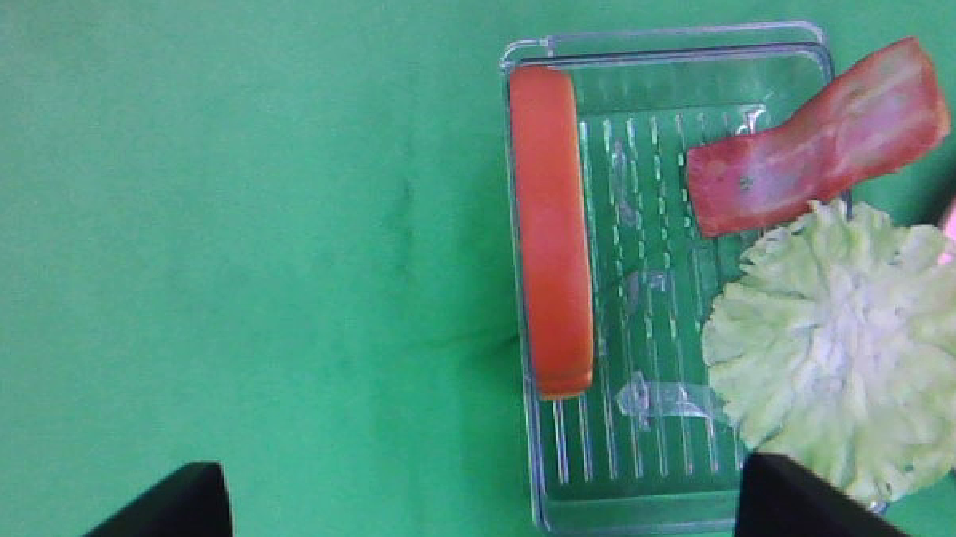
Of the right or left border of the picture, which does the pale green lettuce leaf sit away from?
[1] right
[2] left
[2] left
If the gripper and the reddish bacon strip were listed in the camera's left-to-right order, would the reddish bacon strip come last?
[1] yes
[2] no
[1] yes
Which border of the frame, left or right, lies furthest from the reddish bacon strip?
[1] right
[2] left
[2] left
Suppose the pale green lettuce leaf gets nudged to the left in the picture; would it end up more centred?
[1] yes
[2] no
[1] yes
